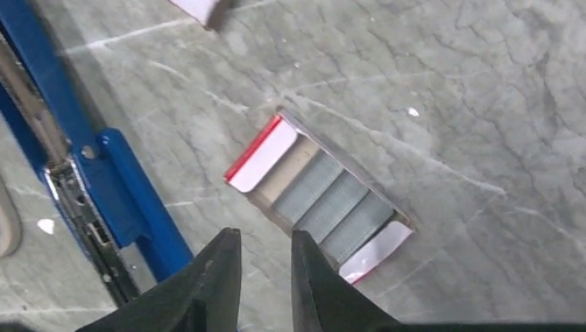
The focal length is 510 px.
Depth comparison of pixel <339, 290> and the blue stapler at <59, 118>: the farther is the blue stapler at <59, 118>.
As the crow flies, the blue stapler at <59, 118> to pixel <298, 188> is 9.9 cm.
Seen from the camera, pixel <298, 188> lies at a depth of 20.5 cm.
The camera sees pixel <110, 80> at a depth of 21.7 cm.
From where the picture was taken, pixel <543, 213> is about 19.5 cm away.
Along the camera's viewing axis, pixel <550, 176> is 19.1 cm out.
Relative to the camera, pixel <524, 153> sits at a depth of 19.0 cm.
